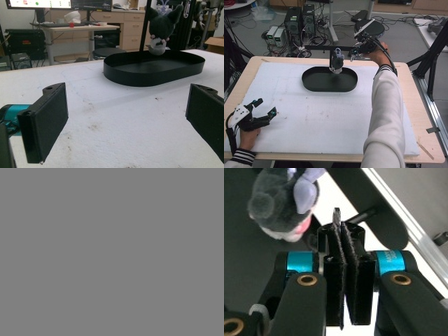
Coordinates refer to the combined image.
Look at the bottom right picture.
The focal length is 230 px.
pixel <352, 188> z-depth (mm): 132
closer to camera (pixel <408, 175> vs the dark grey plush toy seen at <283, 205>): dark grey plush toy seen at <283, 205>
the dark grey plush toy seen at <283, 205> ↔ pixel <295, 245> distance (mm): 131
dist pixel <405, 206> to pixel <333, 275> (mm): 1193
